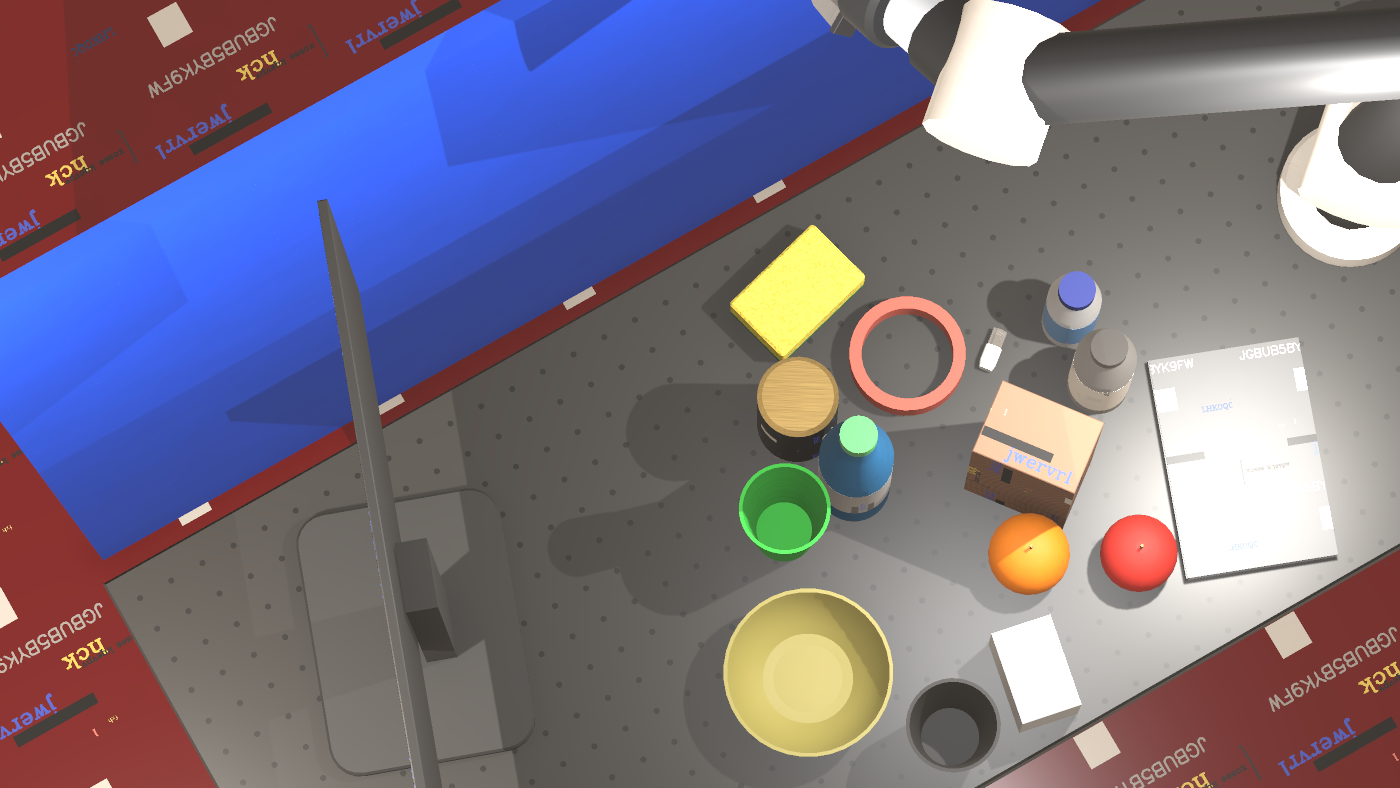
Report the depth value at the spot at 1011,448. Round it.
4.3 metres.
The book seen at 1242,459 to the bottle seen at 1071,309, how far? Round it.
0.2 metres.
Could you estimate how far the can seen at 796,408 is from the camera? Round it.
4.3 metres.
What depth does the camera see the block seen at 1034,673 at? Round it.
4.4 metres.
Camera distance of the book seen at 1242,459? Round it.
4.4 metres.
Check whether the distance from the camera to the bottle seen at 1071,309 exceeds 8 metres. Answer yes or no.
No.
